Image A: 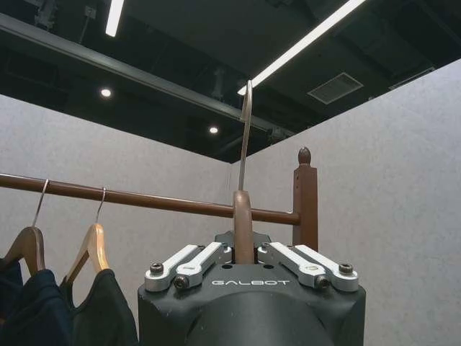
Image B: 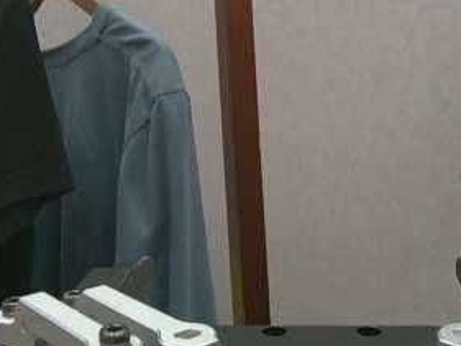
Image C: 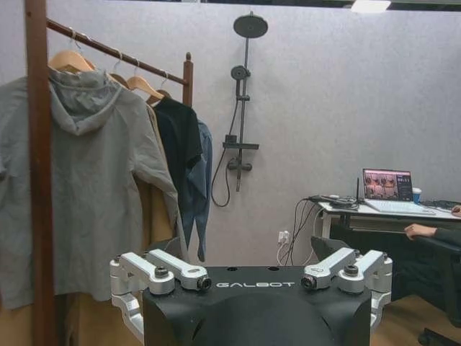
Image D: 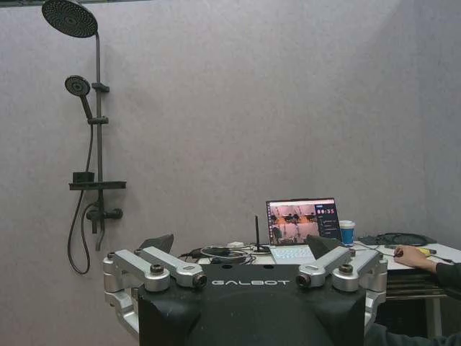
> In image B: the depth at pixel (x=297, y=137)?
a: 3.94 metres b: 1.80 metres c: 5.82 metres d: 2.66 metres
b
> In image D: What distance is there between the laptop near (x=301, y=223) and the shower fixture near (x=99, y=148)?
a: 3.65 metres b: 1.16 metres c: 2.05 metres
b
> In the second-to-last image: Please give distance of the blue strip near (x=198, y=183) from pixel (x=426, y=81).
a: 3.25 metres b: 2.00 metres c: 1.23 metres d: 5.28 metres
b
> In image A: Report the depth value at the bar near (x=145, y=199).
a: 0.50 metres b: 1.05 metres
a
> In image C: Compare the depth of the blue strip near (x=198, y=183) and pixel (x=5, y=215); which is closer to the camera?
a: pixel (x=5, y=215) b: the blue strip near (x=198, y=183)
a
